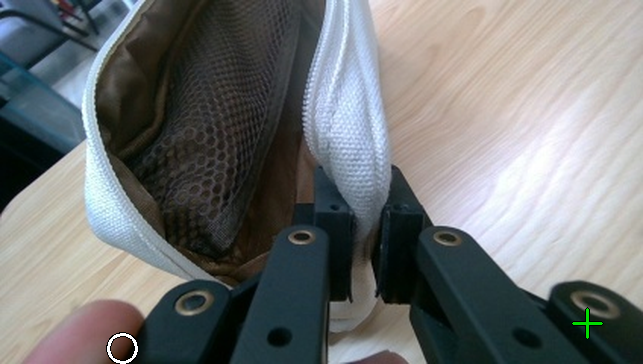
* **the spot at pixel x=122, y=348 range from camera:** 5.0 cm
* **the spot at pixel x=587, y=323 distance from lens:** 5.3 cm
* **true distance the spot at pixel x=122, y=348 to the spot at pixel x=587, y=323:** 7.4 cm
